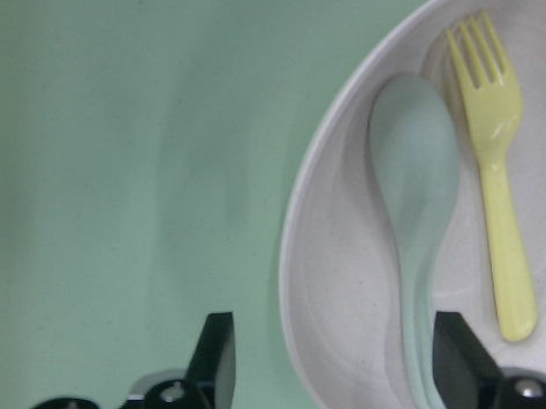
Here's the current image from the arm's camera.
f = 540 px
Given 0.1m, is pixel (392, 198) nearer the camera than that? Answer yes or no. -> No
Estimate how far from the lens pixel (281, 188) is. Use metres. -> 0.191m
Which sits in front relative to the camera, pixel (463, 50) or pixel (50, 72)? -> Pixel (50, 72)
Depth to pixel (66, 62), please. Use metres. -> 0.153m
